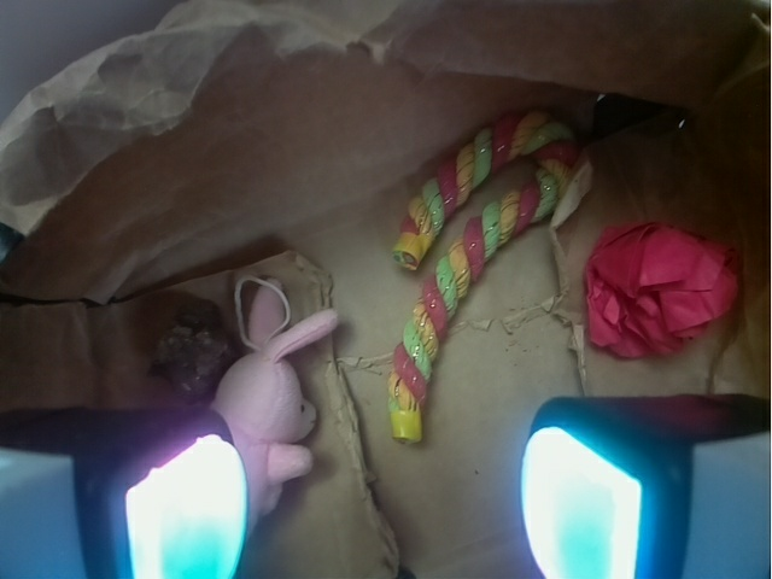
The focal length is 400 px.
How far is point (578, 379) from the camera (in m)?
0.178
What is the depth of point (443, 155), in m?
0.180
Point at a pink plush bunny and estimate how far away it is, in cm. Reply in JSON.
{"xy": [272, 399], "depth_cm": 15.4}
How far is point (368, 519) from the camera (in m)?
0.171
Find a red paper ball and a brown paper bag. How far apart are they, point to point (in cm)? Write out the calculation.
Red paper ball: pixel (656, 291), depth ≈ 13.9 cm
Brown paper bag: pixel (241, 133), depth ≈ 13.3 cm
Difference in the image plane ≈ 15.7 cm
Depth difference = 13.9 - 13.3 = 0.6 cm
Total distance = √(difference in the image plane² + depth difference²) = √(15.7² + 0.6²) = 15.7 cm
